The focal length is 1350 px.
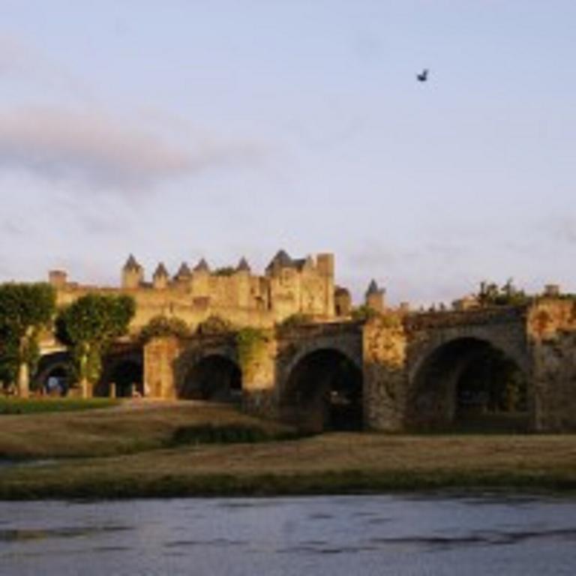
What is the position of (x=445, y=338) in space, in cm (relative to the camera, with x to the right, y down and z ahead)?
(848, 273, 7300)

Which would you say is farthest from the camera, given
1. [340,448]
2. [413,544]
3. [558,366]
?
[558,366]

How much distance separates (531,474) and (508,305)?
3653cm

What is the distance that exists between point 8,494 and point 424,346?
131 ft

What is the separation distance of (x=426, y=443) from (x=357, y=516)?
20.1 metres

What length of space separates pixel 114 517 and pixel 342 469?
9.64 m

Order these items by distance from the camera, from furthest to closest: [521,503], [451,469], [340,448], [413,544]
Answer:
[340,448] > [451,469] > [521,503] > [413,544]

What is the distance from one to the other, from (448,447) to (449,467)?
29.1 feet

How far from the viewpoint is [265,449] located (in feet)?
168

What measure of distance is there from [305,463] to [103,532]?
1520 cm

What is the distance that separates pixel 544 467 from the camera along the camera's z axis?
36156 millimetres

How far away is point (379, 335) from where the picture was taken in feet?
253

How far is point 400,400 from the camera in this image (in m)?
75.4

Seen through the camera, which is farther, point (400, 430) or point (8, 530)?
point (400, 430)

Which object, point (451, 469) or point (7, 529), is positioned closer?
point (7, 529)

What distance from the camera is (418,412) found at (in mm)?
75312

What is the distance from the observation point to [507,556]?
22.8 metres

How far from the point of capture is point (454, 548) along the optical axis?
2417cm

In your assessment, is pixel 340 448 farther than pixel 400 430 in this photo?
No

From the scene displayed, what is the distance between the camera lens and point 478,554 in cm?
2327

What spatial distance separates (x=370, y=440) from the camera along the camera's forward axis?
53.1m

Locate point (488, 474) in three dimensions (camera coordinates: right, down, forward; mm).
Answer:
(5359, 4978, 36125)

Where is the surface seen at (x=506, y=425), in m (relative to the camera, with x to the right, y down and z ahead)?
(12.43, 7.82, 76.88)
